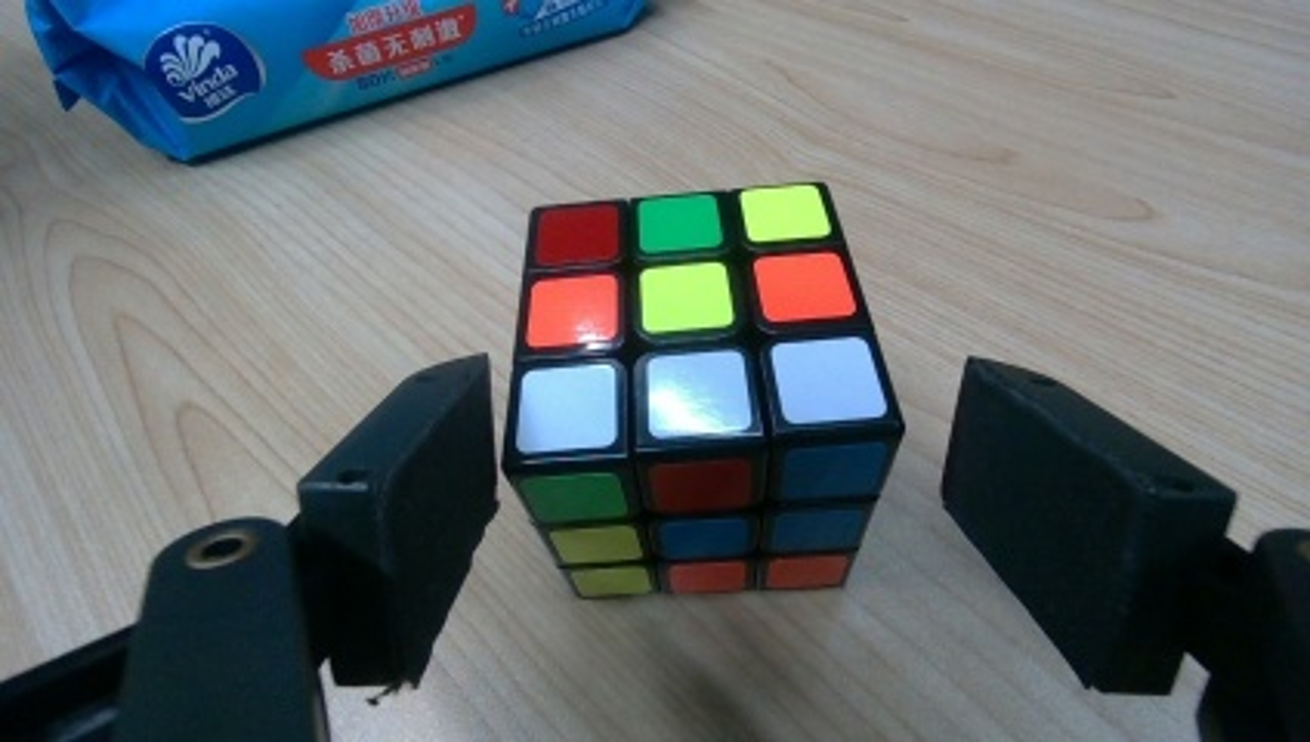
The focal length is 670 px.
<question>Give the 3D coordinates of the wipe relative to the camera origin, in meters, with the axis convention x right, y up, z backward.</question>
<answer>(-0.145, 0.097, -0.218)</answer>
